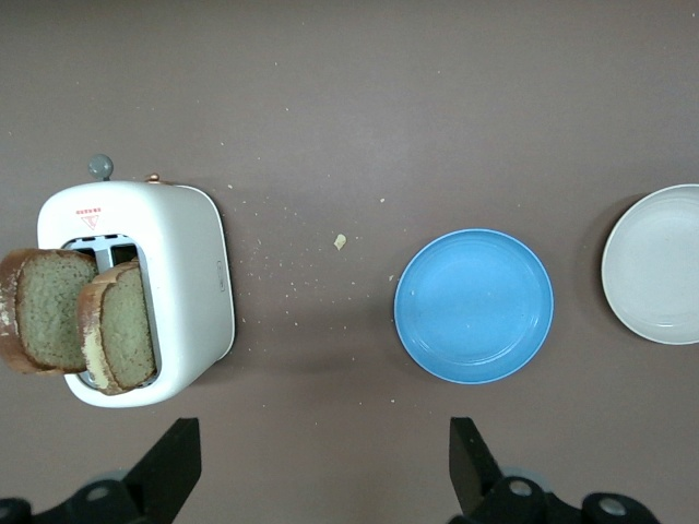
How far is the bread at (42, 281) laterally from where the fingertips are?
left by 244mm
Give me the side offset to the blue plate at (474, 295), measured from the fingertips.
right by 167mm
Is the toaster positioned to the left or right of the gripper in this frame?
left
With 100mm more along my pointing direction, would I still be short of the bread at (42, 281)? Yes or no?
yes
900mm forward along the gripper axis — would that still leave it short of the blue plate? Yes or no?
no
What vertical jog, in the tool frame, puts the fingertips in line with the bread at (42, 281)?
up by 35mm
